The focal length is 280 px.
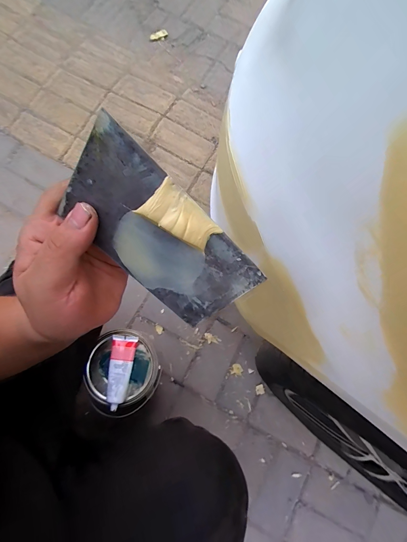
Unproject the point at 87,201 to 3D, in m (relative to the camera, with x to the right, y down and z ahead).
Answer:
(-0.074, -0.044, 0.181)

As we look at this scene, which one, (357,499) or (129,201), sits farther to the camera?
(357,499)

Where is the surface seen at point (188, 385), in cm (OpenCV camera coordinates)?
(-3.9, 30.6, 75.1)

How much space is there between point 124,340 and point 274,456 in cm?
50.5

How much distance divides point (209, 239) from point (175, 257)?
3.0 cm

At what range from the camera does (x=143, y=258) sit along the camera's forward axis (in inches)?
7.86

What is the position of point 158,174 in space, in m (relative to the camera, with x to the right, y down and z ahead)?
(-0.026, -0.057, 0.167)

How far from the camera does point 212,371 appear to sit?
2.519 ft

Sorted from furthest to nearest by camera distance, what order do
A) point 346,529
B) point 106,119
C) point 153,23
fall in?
point 153,23
point 346,529
point 106,119

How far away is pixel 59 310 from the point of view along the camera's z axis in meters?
0.189

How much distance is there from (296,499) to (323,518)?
0.078m

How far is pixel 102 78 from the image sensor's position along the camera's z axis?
3.290 feet

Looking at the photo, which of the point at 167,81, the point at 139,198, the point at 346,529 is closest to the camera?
the point at 139,198

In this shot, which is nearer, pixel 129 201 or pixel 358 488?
pixel 129 201

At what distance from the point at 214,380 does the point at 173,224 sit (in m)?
0.677

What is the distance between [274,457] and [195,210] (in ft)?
2.595

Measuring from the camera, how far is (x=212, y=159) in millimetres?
906

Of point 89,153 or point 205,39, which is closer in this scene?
point 89,153

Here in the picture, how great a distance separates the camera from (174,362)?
759 mm

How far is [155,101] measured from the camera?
37.15 inches

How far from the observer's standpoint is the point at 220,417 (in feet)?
2.422

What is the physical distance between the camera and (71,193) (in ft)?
0.592

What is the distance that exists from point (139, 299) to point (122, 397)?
0.957 feet
